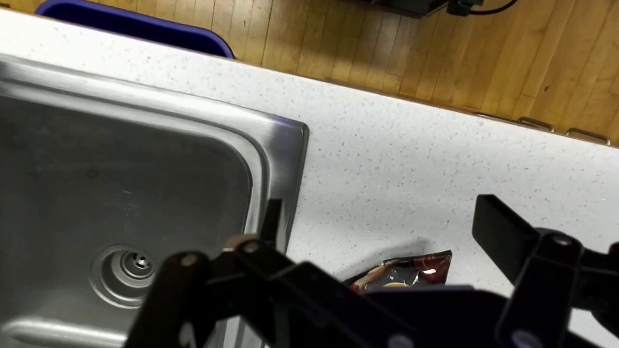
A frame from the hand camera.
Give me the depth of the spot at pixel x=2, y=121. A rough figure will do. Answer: 46 centimetres
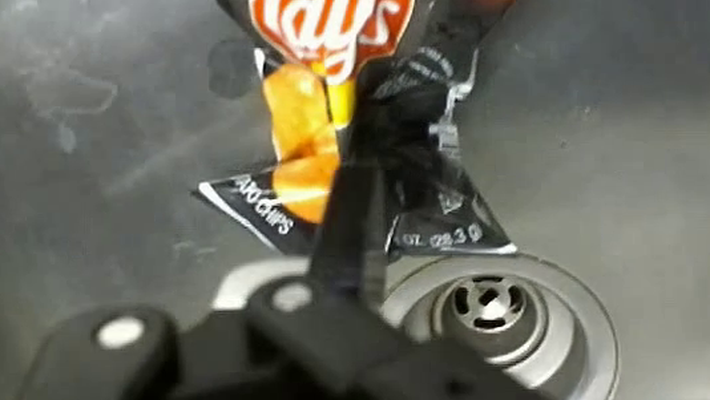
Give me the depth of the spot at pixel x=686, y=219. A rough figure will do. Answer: 40 centimetres
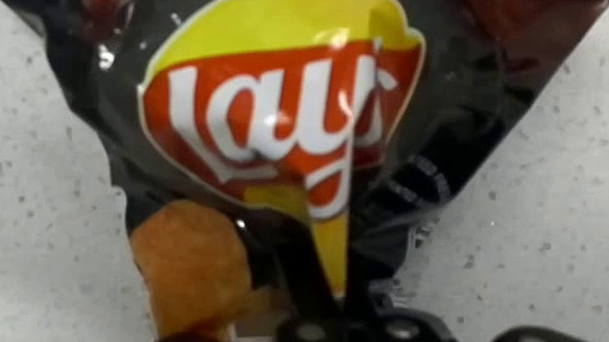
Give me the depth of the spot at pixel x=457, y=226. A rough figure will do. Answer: 23 centimetres
